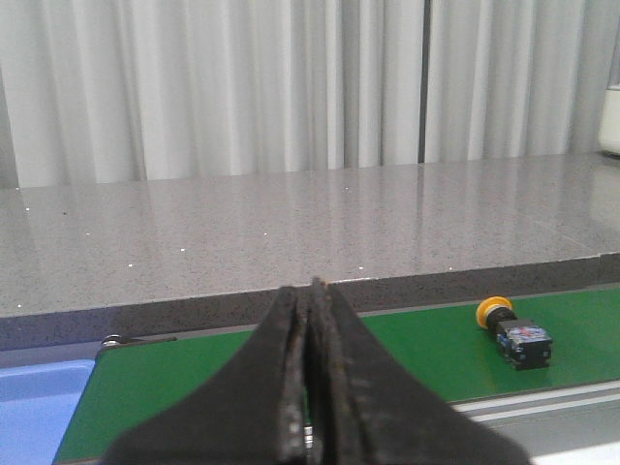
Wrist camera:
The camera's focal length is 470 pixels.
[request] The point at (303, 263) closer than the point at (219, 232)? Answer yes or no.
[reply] yes
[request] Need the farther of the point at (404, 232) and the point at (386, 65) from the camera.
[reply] the point at (386, 65)
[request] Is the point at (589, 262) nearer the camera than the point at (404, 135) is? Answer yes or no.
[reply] yes
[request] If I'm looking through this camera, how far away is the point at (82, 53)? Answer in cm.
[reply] 103.3 centimeters
